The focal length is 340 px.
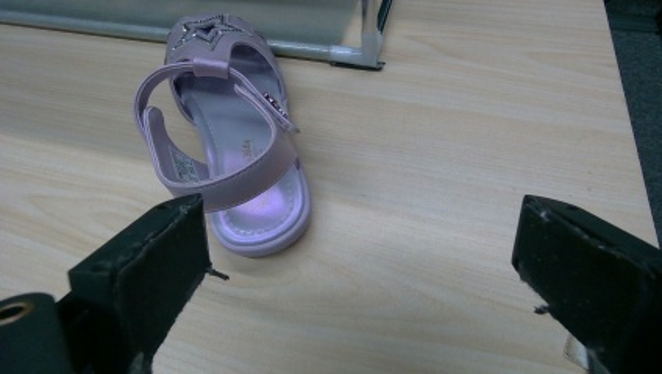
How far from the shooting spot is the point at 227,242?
0.171m

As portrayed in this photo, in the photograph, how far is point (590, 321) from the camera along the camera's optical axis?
0.228 ft

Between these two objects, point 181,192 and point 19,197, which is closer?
point 181,192

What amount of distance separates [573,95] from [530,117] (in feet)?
0.123

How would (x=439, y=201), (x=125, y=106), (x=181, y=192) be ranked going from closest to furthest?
(x=181, y=192) → (x=439, y=201) → (x=125, y=106)

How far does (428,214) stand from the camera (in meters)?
0.184

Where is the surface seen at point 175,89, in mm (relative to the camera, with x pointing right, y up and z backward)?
(-99, 62, -216)

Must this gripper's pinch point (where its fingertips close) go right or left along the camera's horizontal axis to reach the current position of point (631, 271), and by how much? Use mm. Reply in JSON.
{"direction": "right", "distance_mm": 45}

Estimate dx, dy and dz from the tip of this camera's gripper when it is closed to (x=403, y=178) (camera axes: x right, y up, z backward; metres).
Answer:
(0.033, 0.011, -0.084)

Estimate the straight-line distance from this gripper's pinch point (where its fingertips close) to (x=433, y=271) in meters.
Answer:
0.078

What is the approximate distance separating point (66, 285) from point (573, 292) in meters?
0.218

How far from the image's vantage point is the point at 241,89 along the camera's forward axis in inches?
6.25

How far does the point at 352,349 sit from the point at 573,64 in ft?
0.788

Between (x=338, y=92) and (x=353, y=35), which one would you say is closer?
(x=338, y=92)

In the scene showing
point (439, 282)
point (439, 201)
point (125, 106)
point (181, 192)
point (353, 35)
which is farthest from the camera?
point (353, 35)

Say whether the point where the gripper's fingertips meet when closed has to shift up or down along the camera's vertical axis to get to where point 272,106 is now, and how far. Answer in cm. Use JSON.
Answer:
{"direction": "up", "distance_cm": 4.4}

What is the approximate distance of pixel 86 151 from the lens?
223 mm

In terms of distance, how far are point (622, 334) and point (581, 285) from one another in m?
0.011

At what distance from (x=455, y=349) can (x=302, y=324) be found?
6.9 cm

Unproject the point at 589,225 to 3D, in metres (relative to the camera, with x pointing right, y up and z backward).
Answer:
(0.056, -0.008, -0.072)

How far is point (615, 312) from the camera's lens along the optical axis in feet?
0.208

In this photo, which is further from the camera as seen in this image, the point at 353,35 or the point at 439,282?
the point at 353,35

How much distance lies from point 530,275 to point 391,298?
0.085m

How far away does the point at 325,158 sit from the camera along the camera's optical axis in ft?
0.680

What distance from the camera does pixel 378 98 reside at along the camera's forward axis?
0.753 feet

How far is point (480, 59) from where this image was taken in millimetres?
244

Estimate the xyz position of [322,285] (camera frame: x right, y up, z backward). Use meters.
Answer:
(-0.004, -0.049, -0.168)
